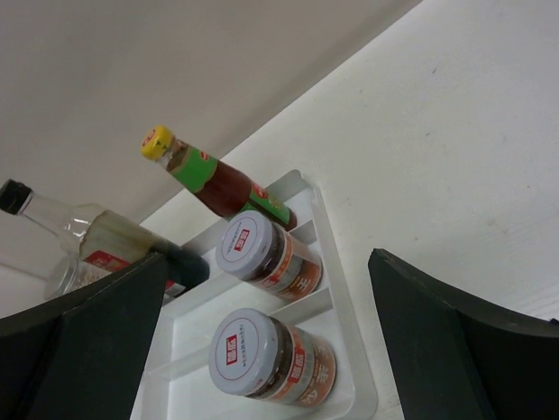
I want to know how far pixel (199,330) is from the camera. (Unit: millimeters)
444 mm from the camera.
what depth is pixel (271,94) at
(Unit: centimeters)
About 59.0 cm.
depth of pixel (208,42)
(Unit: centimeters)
50.9 cm from the camera.
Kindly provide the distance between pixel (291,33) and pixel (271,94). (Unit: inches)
It's about 4.0 in.
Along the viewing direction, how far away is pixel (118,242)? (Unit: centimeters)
Roughly 40.1 cm.
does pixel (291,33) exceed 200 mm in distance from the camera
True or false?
True
